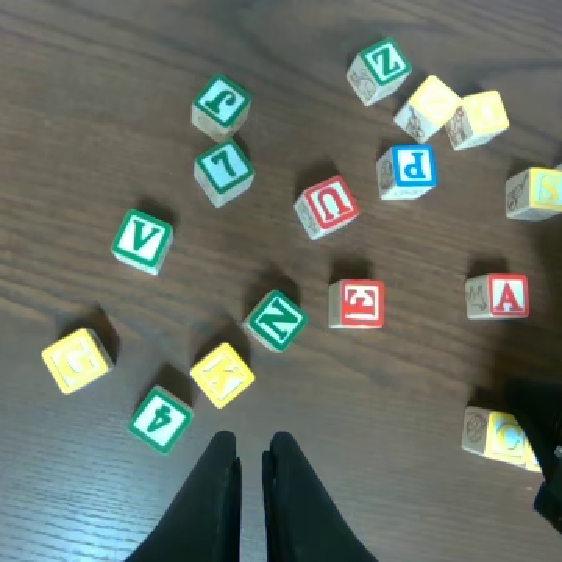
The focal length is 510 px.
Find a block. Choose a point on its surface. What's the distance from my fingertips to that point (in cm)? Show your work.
Where the fingertips would meet: pixel (243, 460), depth ≈ 9.5 cm
Block: pixel (378, 71), depth ≈ 35.7 cm
Ahead = object depth - fingertip depth = 35.7 - 9.5 = 26.2 cm
Right of the fingertips ≈ 9.3 cm
Down from the fingertips ≈ -18.2 cm
Total distance = √(ahead² + right² + down²) = √(26.2² + 9.3² + (-18.2)²) = 33.2 cm
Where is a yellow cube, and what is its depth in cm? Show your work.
Position in the image: (222, 375)
Edge pixels: (206, 356), (238, 394)
Size in pixels = √((238 - 206)² + (394 - 356)²) = 50 px
Actual size ≈ 3.1 cm
Depth = focal length × actual size / size in pixels = 510 × 3.1 / 50 = 31.6 cm
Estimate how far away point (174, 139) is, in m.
0.363
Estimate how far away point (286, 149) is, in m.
0.373
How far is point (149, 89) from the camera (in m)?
0.366
